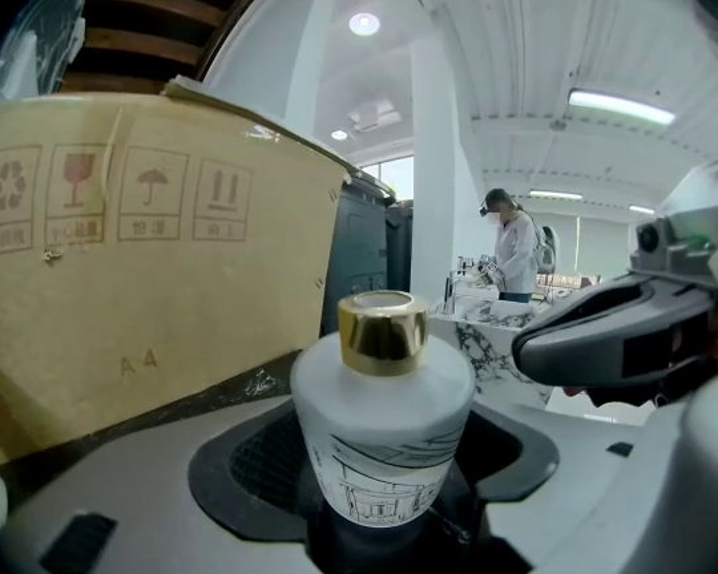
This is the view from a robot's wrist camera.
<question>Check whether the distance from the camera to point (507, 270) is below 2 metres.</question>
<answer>yes</answer>
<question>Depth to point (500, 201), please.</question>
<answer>1.238 metres</answer>
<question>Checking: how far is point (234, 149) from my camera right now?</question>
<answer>0.145 metres</answer>
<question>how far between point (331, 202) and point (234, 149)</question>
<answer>0.140 metres</answer>
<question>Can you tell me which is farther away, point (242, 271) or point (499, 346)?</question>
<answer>point (499, 346)</answer>
